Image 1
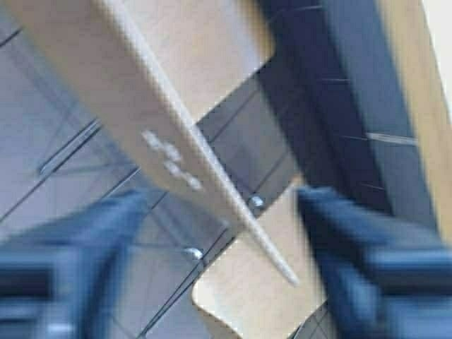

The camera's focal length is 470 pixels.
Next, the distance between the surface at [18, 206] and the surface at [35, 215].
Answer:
about 1.7 in
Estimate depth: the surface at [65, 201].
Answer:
about 43.8 in
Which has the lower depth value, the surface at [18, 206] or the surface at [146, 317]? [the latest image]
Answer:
the surface at [18, 206]
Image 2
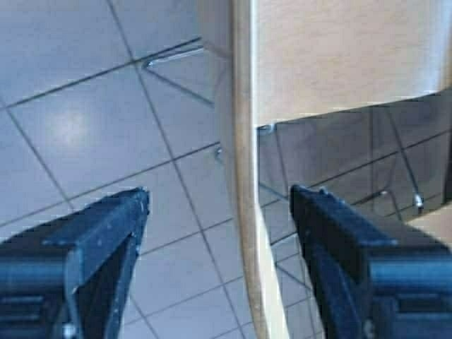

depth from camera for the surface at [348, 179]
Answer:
about 52.0 in
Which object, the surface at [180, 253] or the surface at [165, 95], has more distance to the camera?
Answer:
the surface at [180, 253]
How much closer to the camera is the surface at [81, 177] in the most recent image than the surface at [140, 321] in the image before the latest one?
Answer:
10.2 in
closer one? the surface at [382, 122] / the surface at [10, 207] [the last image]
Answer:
the surface at [10, 207]
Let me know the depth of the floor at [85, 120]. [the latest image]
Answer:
about 39.9 in
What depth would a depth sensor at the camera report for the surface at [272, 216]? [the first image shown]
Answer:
about 40.1 in
